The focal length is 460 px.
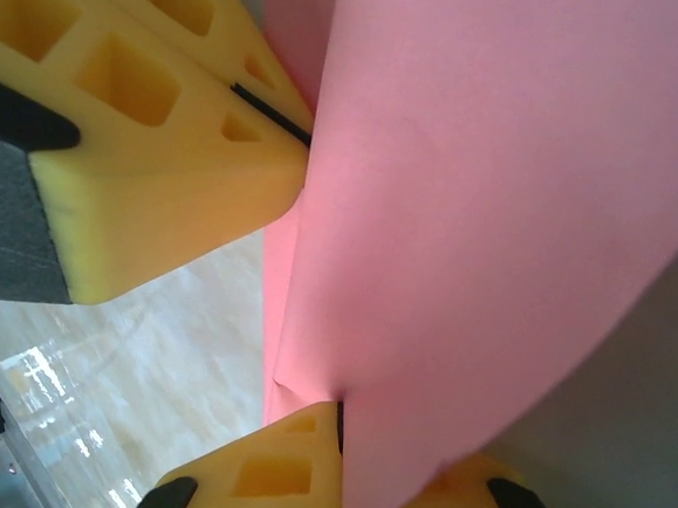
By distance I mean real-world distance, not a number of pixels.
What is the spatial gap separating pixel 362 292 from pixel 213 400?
8.0 cm

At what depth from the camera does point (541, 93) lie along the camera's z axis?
0.168ft

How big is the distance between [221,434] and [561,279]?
0.114 metres

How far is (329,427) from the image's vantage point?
0.078 meters

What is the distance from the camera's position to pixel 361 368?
7.9 centimetres

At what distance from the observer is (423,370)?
0.071 meters

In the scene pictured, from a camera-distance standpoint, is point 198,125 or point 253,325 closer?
point 198,125

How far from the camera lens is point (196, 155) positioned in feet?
0.188

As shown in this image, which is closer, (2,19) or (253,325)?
(2,19)

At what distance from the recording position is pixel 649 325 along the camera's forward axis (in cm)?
5.5

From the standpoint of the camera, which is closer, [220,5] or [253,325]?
[220,5]

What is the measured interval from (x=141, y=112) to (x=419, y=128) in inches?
1.51

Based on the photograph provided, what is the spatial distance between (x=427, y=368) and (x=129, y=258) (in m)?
0.046

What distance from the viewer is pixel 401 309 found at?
71 millimetres

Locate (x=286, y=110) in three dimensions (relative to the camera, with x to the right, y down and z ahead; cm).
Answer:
(-0.8, -2.3, 7.2)

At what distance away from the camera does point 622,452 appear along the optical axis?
0.204 ft

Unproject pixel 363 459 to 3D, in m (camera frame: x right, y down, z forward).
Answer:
(0.004, 0.031, 0.069)

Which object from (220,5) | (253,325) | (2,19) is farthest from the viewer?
(253,325)

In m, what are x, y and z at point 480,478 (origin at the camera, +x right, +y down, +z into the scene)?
(0.020, 0.031, 0.063)

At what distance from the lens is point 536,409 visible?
6.6cm

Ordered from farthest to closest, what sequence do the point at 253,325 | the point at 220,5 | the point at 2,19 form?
the point at 253,325, the point at 220,5, the point at 2,19
